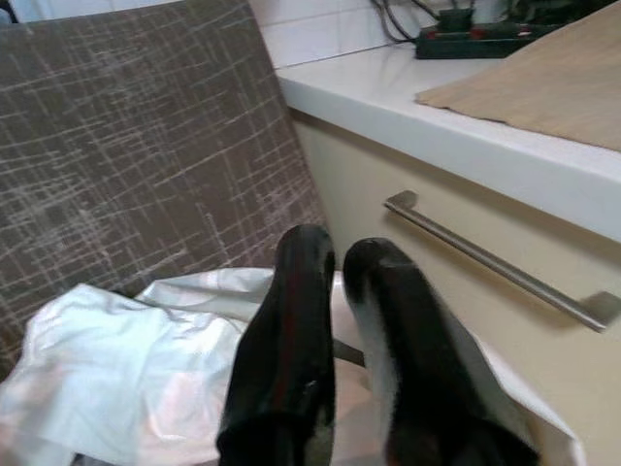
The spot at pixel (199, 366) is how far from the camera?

31.0 cm.

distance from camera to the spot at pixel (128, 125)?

38.0 cm.

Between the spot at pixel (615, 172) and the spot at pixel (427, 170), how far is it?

14.7 cm.

